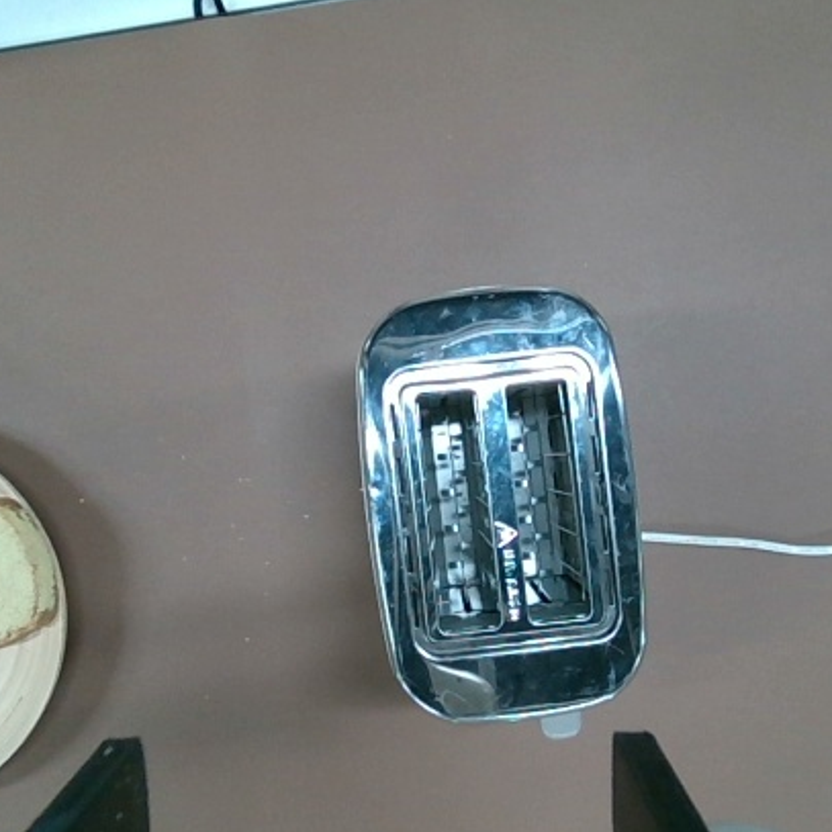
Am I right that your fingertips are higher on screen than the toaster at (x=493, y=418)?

No.

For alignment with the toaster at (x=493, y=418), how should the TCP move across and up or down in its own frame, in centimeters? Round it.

To center the toaster at (x=493, y=418) on the tool axis, the gripper moves 5 centimetres right and 5 centimetres up.

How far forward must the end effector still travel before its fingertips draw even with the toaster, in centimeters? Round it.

For the fingertips to be even with the toaster, the arm must advance 30 centimetres.

